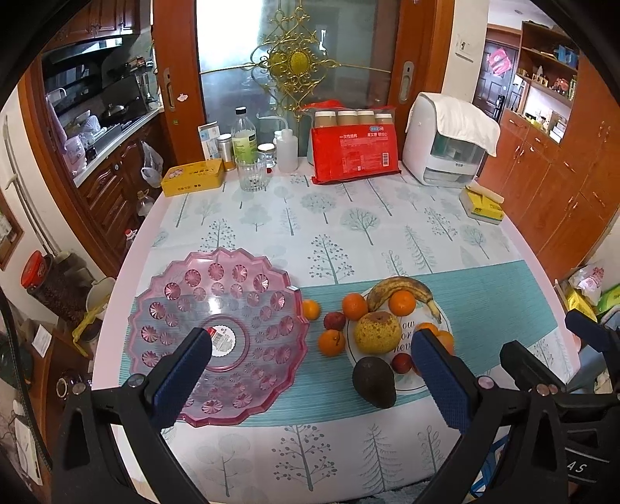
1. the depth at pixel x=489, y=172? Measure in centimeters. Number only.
174
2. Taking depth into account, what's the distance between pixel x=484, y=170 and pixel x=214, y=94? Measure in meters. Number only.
2.47
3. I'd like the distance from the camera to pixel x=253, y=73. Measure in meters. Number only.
0.55
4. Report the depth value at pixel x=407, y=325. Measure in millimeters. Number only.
380
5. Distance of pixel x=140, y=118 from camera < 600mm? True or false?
false
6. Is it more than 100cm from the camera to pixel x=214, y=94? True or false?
false
